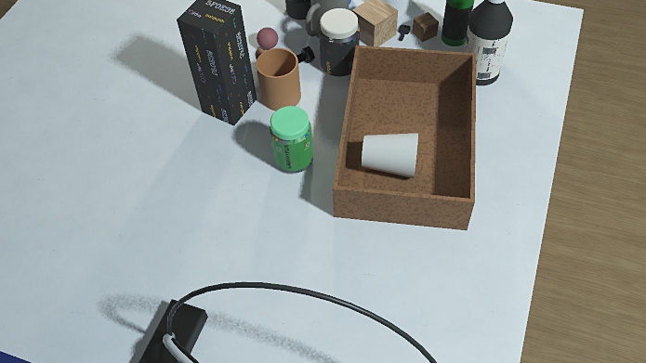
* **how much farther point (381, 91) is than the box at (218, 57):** 15.9 centimetres
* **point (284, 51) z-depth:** 109.9 centimetres
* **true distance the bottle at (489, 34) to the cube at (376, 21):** 21.0 centimetres
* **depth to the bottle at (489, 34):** 104.8 centimetres
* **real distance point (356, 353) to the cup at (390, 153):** 30.1 centimetres
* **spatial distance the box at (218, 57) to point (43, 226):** 37.9 centimetres
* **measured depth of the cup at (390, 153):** 98.2 centimetres
